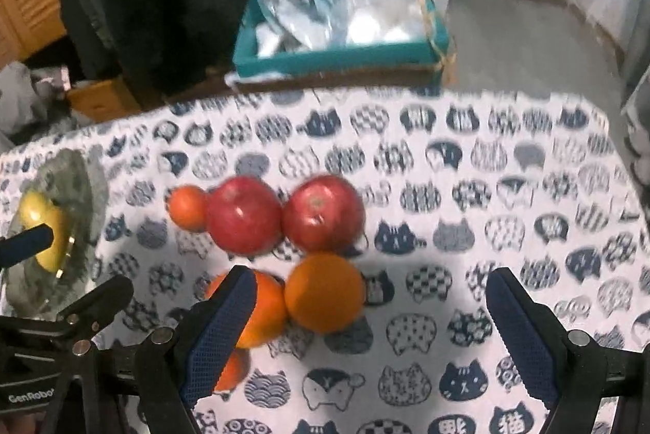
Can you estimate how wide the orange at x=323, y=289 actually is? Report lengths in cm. 5.9 cm
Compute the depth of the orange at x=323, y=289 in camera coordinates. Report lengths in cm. 22.0 cm
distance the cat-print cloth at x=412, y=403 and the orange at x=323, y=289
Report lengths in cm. 11.7 cm
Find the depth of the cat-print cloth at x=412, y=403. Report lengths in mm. 206 mm
